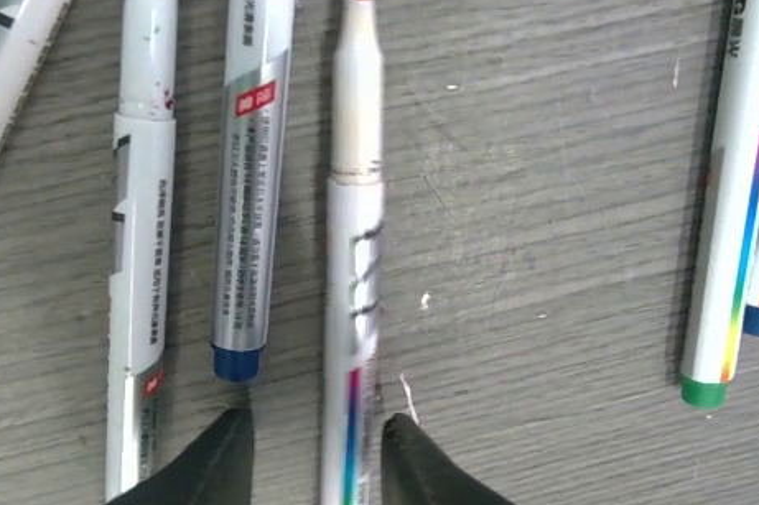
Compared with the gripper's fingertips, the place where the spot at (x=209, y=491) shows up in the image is lower.
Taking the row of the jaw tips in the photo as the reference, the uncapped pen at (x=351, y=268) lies above it.
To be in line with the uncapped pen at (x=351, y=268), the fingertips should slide 0.8 centimetres right.
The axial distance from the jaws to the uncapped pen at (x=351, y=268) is 1.6 centimetres.
